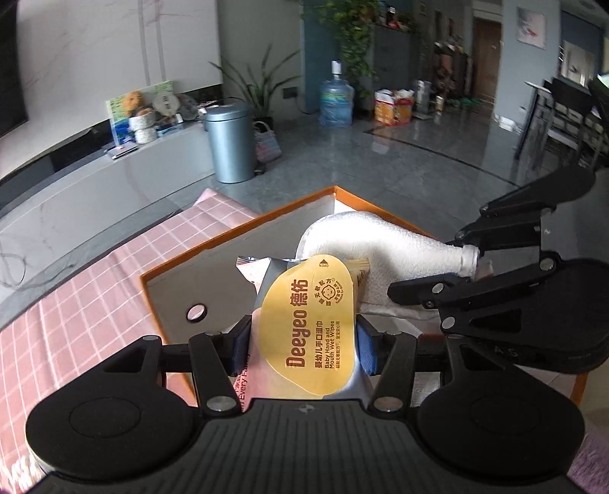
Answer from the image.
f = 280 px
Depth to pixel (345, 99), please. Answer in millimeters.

About 2012 mm.

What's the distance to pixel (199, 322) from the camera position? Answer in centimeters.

Close to 25 cm.

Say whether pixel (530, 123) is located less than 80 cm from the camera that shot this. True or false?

false

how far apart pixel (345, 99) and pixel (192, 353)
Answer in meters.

Roughly 2.34 m in a straight line.

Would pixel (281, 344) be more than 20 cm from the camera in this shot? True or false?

false

